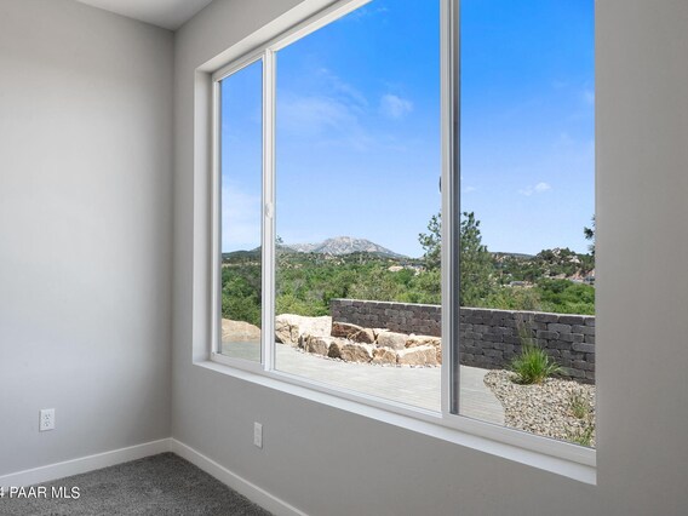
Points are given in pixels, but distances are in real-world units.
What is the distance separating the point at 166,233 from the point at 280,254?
968mm

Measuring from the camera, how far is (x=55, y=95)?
290cm

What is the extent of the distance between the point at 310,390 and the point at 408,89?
1.42m

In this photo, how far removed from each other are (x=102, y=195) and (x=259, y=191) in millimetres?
957

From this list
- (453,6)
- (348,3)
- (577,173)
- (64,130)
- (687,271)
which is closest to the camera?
(687,271)

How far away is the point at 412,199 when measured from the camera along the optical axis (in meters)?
2.07

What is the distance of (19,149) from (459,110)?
7.57 ft

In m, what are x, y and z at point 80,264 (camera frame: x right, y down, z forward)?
(-1.50, 0.04, 2.98)

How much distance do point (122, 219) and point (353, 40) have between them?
176 centimetres

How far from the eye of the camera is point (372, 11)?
2234 mm

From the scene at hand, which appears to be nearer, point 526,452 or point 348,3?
point 526,452

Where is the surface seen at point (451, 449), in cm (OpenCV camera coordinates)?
(35, 63, 172)

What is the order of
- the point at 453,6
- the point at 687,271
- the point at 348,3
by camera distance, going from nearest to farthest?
1. the point at 687,271
2. the point at 453,6
3. the point at 348,3

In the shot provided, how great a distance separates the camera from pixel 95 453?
3034mm

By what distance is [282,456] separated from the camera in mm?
2457

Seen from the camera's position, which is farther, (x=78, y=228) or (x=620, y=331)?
(x=78, y=228)

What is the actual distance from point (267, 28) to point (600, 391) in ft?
7.28

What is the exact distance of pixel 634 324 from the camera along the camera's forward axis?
132 cm

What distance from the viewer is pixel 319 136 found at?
2517mm

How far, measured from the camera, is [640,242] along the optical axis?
4.30 ft

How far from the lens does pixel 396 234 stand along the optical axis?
2.14 metres

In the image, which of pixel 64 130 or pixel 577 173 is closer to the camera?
pixel 577 173

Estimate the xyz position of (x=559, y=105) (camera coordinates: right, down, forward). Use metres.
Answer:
(0.67, -0.48, 1.63)
